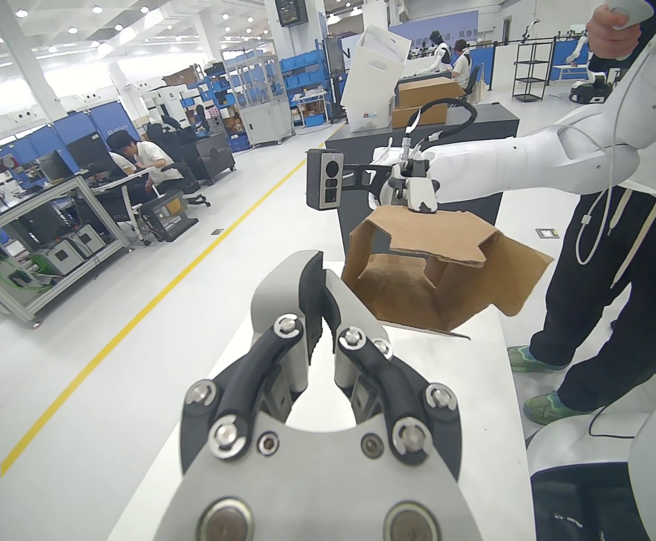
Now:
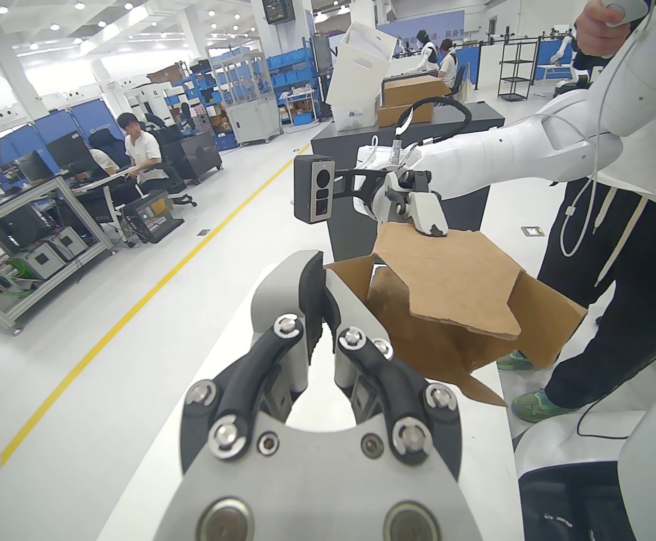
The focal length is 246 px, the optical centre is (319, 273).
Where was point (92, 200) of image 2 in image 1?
[110, 199]
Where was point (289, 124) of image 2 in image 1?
[301, 125]
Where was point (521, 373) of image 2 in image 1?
[534, 376]
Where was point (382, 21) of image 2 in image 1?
[394, 22]
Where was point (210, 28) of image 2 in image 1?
[224, 31]
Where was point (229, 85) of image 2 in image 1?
[243, 88]
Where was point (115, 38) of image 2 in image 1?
[131, 41]
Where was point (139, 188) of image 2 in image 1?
[156, 188]
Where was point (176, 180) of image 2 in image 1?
[191, 180]
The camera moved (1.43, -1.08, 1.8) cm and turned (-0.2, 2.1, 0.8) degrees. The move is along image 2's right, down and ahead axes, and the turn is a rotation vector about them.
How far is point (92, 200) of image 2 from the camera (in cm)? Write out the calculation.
Same point in image 1: (110, 199)
Lens distortion: too large to triangulate
Estimated depth ≈ 245.7 cm
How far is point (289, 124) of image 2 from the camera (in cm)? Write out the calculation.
Same point in image 1: (301, 125)
Lens distortion: small
With the camera's turn undone = (301, 125) rotated by (0.2, -2.1, -0.8) degrees = (290, 124)
Parallax in x = 290 − 289 = 1 px, too small to triangulate
Estimated depth ≈ 622.5 cm
